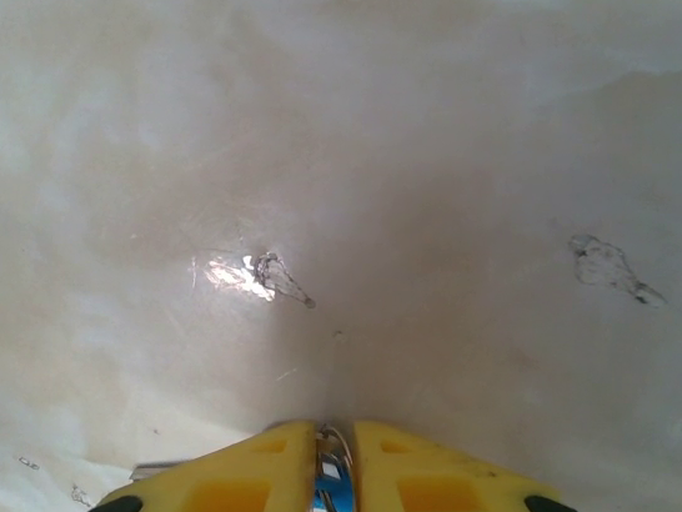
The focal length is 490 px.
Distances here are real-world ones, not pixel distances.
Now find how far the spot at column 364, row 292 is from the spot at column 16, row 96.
About 2.8 in
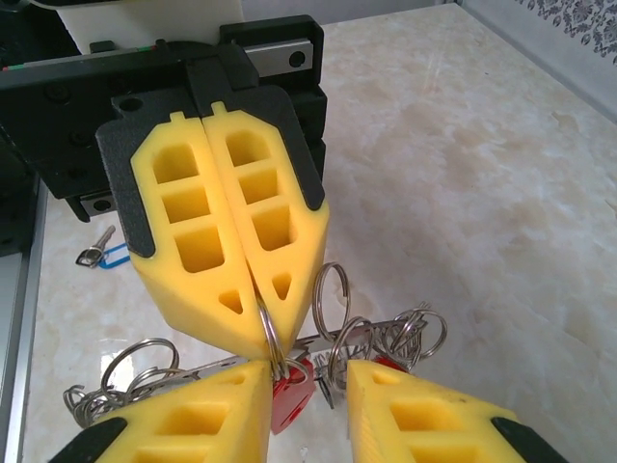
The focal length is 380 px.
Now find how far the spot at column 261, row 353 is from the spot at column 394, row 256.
About 11.8 in
